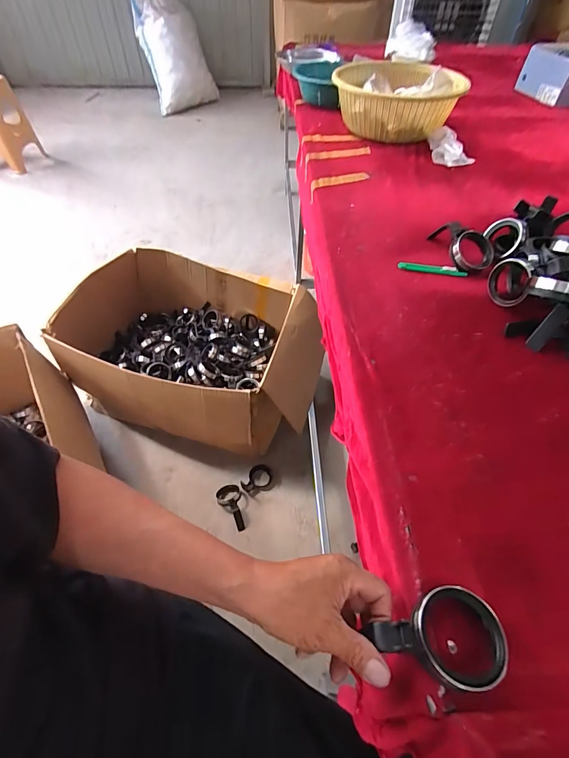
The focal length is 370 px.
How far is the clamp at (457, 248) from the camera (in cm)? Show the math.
Opposite edges: (442, 225), (486, 269)
True size ≈ 11.1 cm
Size in pixels = √((486 − 442)² + (269 − 225)²) = 62 px
Distance from the camera = focal length × true size ÷ size in pixels = 370 × 11.1 ÷ 62 = 66.2 cm
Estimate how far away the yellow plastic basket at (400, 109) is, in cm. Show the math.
Opposite edges: (332, 82), (471, 82)
True size ≈ 39.3 cm
Size in pixels = 471 − 332 = 139 px
Distance from the camera = focal length × true size ÷ size in pixels = 370 × 39.3 ÷ 139 = 104.6 cm
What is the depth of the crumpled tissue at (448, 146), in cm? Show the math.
Opposite edges: (440, 127), (467, 165)
True size ≈ 12.1 cm
Size in pixels = √((467 − 440)² + (165 − 127)²) = 47 px
Distance from the camera = focal length × true size ÷ size in pixels = 370 × 12.1 ÷ 47 = 95.3 cm
